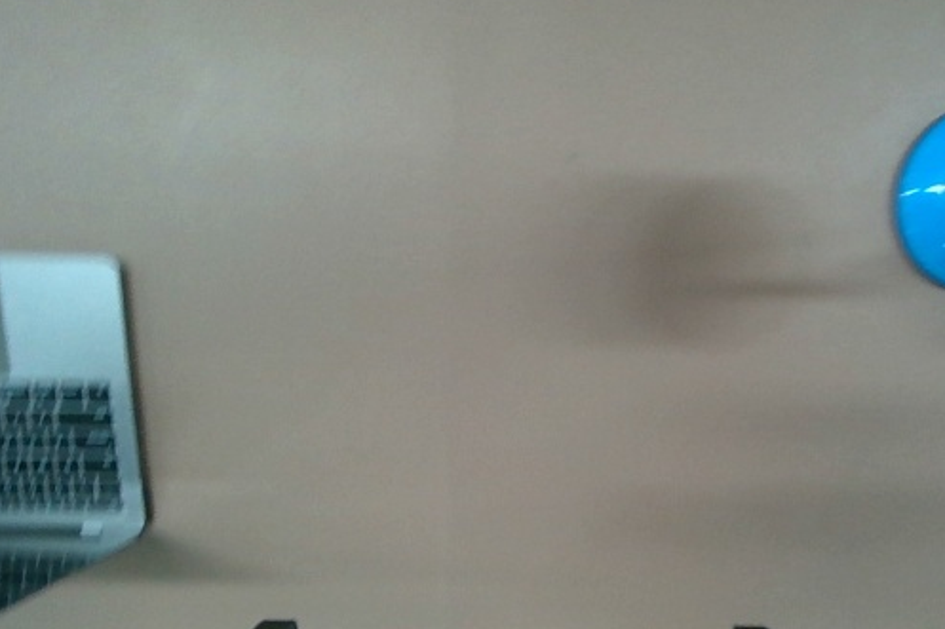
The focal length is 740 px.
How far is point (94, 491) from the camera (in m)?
0.559
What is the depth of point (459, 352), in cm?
55.6
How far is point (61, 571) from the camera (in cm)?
56.7
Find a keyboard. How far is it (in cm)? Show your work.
Location: (35, 441)
Edges: (35, 382), (39, 510)
Size in pixels = sqrt((39 - 35)^2 + (510 - 382)^2) = 128 px
Physical size ≈ 10.0 cm
Depth = focal length * physical size / size in pixels = 740 * 10.0 / 128 = 57.8 cm
